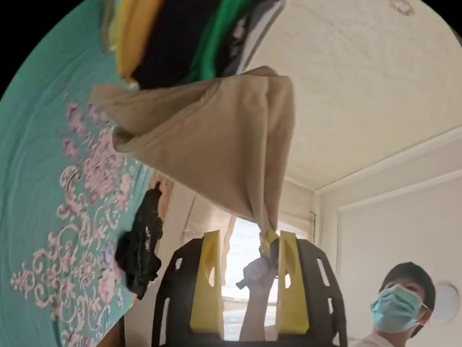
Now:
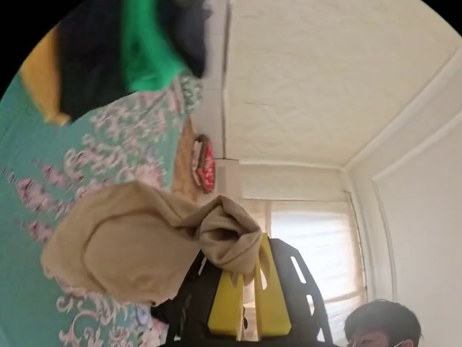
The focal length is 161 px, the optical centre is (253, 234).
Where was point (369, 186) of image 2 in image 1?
[334, 214]
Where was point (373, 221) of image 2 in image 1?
[328, 245]
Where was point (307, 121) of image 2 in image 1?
[298, 141]
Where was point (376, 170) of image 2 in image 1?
[345, 202]
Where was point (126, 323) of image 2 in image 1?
[96, 253]
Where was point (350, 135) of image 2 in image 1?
[331, 165]
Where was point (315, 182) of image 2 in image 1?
[287, 195]
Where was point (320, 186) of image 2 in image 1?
[290, 201]
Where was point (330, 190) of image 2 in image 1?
[298, 207]
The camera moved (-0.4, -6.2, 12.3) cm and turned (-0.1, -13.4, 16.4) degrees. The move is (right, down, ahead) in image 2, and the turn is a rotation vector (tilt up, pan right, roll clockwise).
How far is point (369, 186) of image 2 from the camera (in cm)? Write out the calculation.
Match in image 1: (334, 214)
Lens distortion: too large to triangulate
Depth by eye ≈ 182.5 cm
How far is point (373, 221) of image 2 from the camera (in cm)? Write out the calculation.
Match in image 1: (328, 245)
Lens distortion: too large to triangulate
Depth by eye ≈ 184.1 cm
